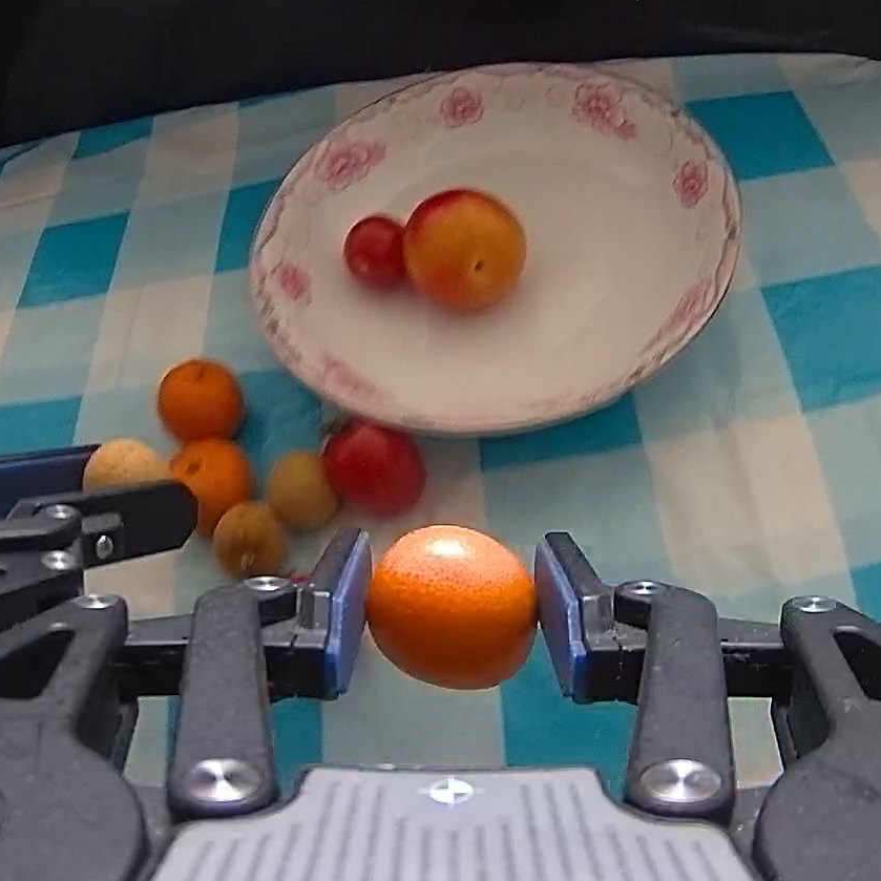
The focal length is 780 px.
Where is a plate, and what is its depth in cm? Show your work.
Location: (626, 198)
Edges: (252, 290), (739, 211)
Apparent size = √((739 - 252)² + (290 - 211)²) = 493 px
Actual size ≈ 17.8 cm
Depth = focal length · actual size / apparent size = 780 · 17.8 / 493 = 28.2 cm
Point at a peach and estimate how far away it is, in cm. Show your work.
Location: (462, 242)
Edges: (405, 229), (522, 269)
Apparent size = √((522 - 405)² + (269 - 229)²) = 124 px
Actual size ≈ 4.4 cm
Depth = focal length · actual size / apparent size = 780 · 4.4 / 124 = 27.7 cm
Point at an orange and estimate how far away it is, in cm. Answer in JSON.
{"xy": [451, 602], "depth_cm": 12.3}
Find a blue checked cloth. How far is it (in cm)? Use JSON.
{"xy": [876, 432], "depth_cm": 23.3}
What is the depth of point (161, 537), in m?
0.159
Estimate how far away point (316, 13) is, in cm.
35.2
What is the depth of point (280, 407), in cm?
29.1
